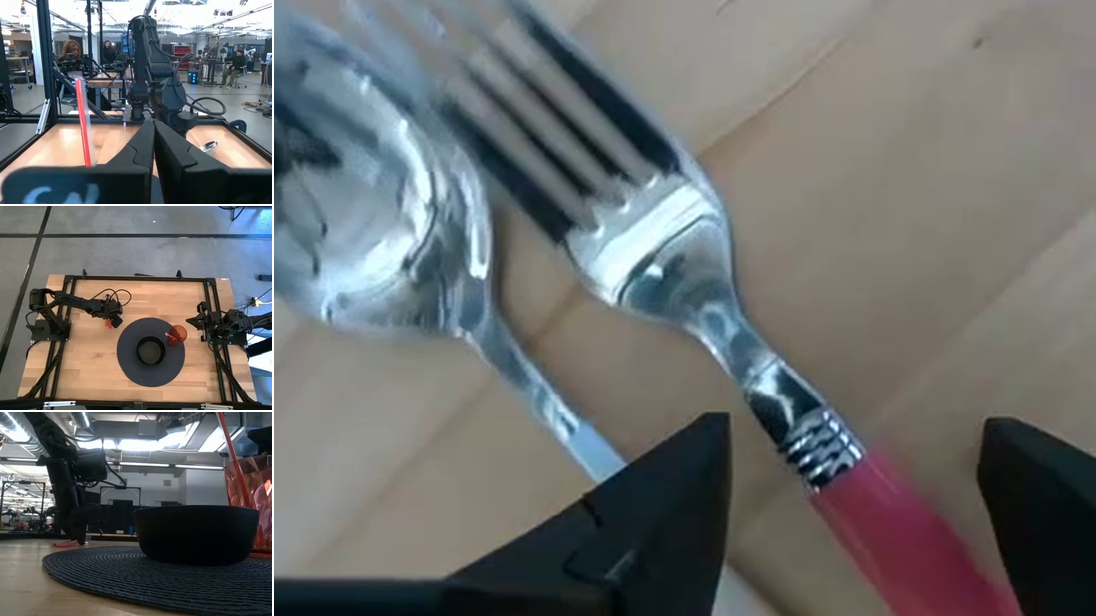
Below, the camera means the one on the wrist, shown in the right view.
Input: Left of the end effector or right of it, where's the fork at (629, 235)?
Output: left
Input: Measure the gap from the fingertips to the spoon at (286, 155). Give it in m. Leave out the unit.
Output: 0.10
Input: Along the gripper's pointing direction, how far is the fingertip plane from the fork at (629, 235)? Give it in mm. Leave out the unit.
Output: 8
